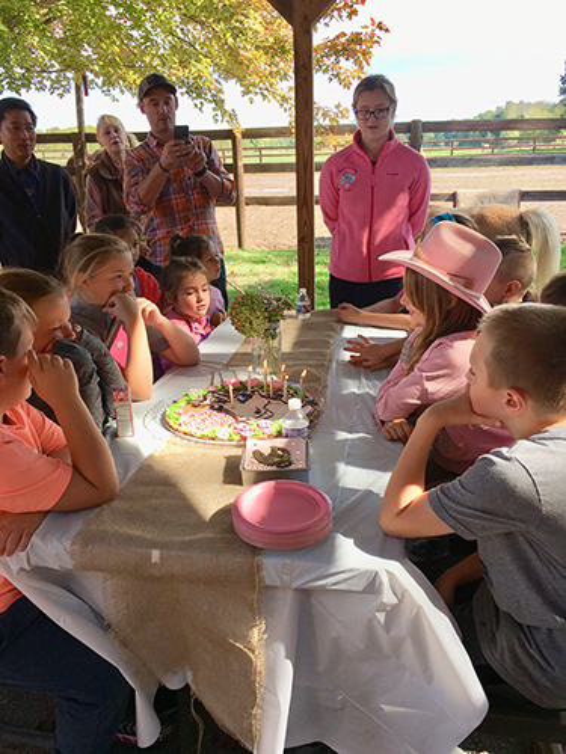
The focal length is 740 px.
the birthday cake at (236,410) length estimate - 0.40 m.
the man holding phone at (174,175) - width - 0.44 m.
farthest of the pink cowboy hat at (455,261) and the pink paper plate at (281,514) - The pink cowboy hat.
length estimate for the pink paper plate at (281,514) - 0.19 m.
